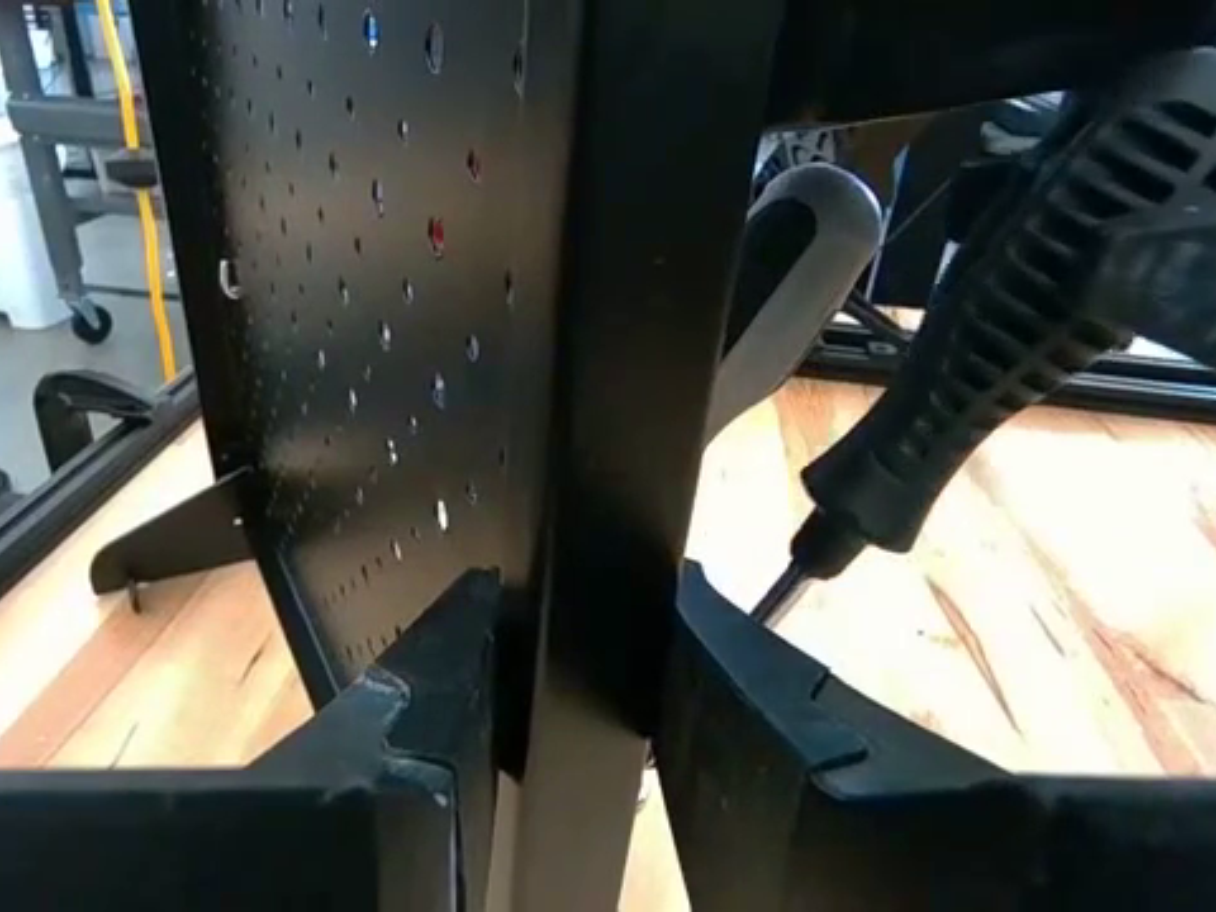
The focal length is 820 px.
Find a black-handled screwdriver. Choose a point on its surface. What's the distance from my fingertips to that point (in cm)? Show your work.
Where the fingertips would meet: at (587, 606), depth ≈ 11.0 cm
Black-handled screwdriver: at (1159, 140), depth ≈ 11.0 cm
Ahead = object depth − fingertip depth = 11.0 − 11.0 = 0.0 cm
Right of the fingertips ≈ 7.8 cm
Down from the fingertips ≈ -6.3 cm
Total distance = √(ahead² + right² + down²) = √(0.0² + 7.8² + (-6.3)²) = 10.0 cm
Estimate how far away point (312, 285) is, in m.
0.174
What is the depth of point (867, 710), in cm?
6.7
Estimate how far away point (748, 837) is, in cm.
6.9
